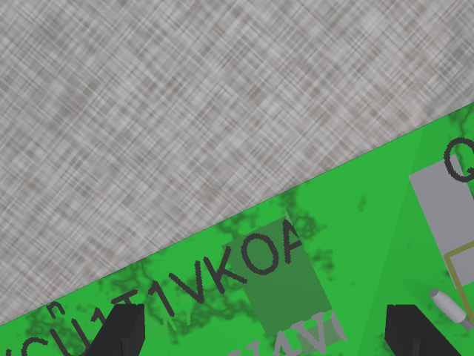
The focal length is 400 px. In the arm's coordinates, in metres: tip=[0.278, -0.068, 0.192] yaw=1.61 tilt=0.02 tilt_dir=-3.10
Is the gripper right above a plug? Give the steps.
Plug: pixel (450, 308)
Going straight down, the gripper lands at: (249, 216)
Offset right in the image ≈ 0.127 m
Offset up in the image ≈ -0.056 m
Image right, in the arm's axes = (cos(yaw), sin(yaw)) = (cos(1.61), sin(1.61)) = (-0.039, 0.999)
Image up, in the arm's axes = (-sin(yaw), cos(yaw)) = (-0.999, -0.039)
Move = offset right × image right + offset up × image up = 0.127 × (-0.039, 0.999) + (-0.056) × (-0.999, -0.039) = (0.051, 0.129) m
Goal = tip + move = (0.278, -0.068) + (0.051, 0.129) = (0.329, 0.061) m
Length of the move = √(0.051² + 0.129²) = 0.139 m
Lined up (within 0.02 m)? 0.139 ≥ 0.02, so no
